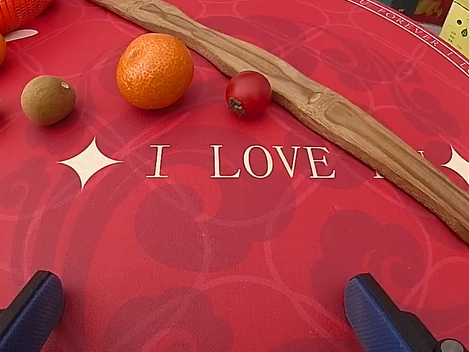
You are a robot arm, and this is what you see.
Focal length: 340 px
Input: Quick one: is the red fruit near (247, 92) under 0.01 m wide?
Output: no
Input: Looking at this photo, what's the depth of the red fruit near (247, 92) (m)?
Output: ~0.149 m
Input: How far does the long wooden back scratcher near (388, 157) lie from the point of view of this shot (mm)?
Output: ~137 mm
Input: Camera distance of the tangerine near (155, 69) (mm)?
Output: ~140 mm
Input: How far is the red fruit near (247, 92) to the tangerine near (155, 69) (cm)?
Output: ~4.2 cm
